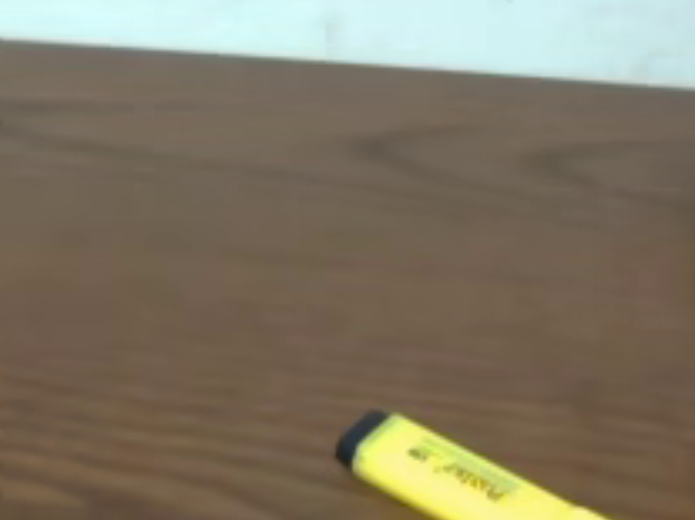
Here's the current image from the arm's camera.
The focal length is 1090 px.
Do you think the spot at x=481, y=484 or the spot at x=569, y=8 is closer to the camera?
The spot at x=481, y=484
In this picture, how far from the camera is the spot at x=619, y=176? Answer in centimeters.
52.2 centimeters
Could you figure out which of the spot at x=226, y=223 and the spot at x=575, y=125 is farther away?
The spot at x=575, y=125
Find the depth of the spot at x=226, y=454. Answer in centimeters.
35.0 centimeters
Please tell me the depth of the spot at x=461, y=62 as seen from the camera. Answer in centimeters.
61.9 centimeters
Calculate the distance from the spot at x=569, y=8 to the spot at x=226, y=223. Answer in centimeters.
24.2 centimeters
